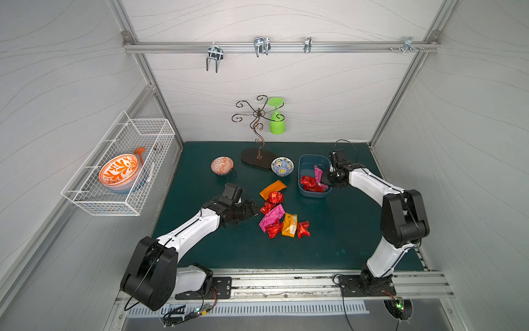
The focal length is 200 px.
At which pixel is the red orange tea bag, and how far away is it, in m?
(275, 197), 0.968 m
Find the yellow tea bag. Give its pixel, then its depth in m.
(289, 224), 0.879 m
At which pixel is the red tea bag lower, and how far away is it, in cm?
(274, 229), 86.7 cm
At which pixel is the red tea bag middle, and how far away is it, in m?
(267, 206), 0.941 m
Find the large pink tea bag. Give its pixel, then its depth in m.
(277, 213), 0.907 m
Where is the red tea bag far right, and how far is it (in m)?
(303, 228), 0.869 m
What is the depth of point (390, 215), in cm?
49.7
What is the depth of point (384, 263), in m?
0.59
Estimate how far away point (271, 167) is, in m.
1.06
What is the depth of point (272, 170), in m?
1.05
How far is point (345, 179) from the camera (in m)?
0.70
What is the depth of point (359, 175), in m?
0.65
